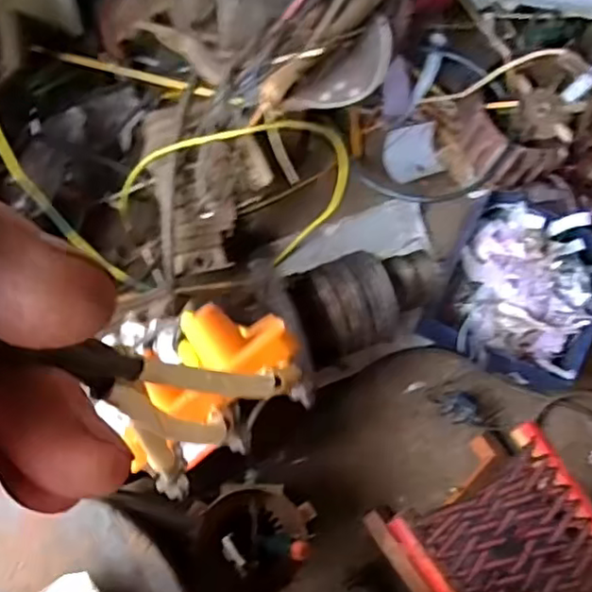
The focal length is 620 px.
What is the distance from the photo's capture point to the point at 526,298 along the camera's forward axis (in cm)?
98.7

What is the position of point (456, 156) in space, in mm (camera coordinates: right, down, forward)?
(264, -217, 1140)

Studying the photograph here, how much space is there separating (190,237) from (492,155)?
0.503m

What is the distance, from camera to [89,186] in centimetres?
108.7

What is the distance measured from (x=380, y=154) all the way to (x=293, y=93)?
34.6cm

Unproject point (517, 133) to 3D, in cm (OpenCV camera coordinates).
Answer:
(33.1, -22.9, 104.3)

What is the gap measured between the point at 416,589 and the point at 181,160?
28.23 inches

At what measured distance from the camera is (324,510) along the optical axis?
94.6 centimetres

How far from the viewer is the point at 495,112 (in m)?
1.069

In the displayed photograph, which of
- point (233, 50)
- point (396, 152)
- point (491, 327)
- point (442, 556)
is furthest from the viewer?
point (396, 152)

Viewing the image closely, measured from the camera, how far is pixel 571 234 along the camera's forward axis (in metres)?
1.040

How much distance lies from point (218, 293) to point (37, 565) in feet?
1.489

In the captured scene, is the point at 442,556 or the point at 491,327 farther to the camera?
the point at 491,327

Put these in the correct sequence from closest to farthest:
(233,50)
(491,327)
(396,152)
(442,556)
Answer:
(442,556)
(233,50)
(491,327)
(396,152)

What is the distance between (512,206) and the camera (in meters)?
1.028

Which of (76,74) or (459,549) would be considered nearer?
(459,549)

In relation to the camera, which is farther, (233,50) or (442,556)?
(233,50)

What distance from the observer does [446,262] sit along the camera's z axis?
1.099 meters

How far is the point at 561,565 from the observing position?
2.595 feet

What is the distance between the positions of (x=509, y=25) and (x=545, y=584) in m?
0.921

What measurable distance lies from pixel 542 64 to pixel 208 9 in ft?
1.751

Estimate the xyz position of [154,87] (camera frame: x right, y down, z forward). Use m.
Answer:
(-0.236, -0.323, 1.081)

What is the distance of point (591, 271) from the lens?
1080 mm
